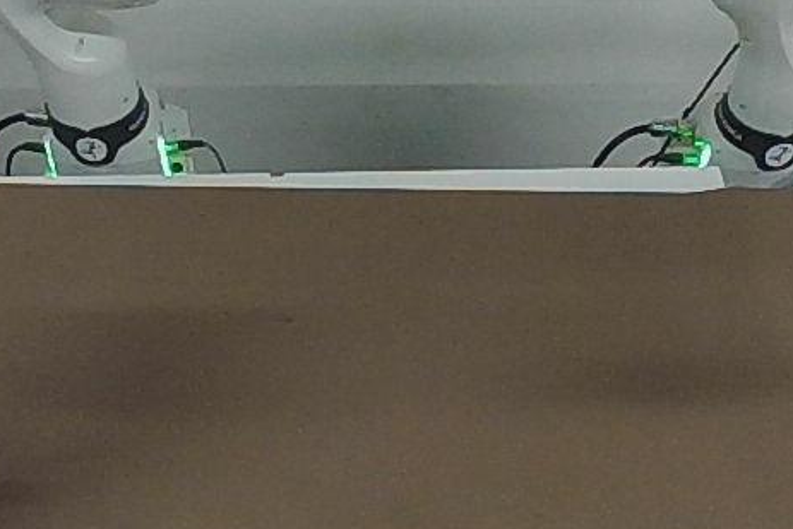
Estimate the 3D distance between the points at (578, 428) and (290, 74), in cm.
107.5
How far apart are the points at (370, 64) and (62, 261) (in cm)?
86.0
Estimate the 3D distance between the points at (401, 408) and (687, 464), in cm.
28.8
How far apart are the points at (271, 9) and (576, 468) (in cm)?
109.7
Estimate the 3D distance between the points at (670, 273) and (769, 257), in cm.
11.5
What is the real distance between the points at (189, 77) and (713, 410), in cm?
120.2
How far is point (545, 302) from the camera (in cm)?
114.6
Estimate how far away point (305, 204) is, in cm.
122.6
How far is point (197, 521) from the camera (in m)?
0.985
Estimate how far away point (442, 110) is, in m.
1.939
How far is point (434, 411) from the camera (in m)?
1.063
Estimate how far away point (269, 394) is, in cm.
107.2
